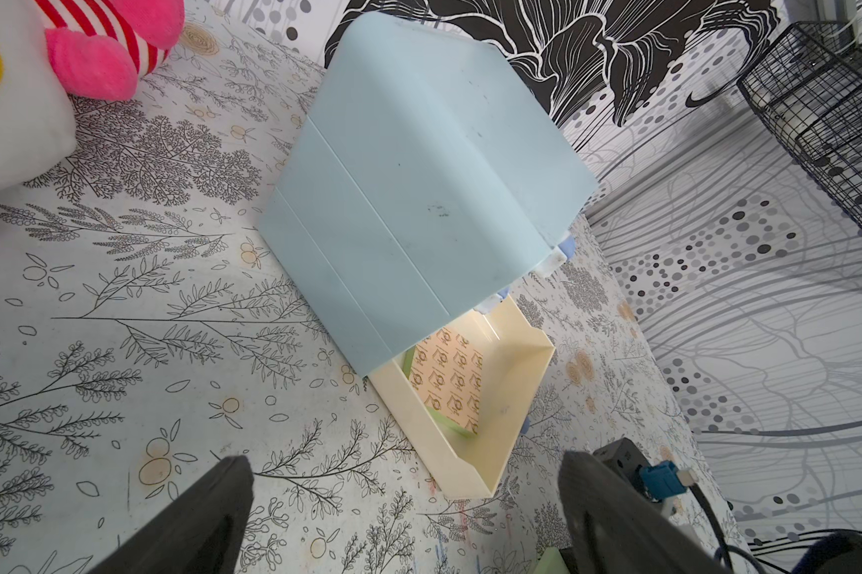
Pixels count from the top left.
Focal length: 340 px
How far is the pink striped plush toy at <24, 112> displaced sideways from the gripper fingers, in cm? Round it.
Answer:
17 cm to the left
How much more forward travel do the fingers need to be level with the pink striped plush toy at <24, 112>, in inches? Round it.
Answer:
4 in
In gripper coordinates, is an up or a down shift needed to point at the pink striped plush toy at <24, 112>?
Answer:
up
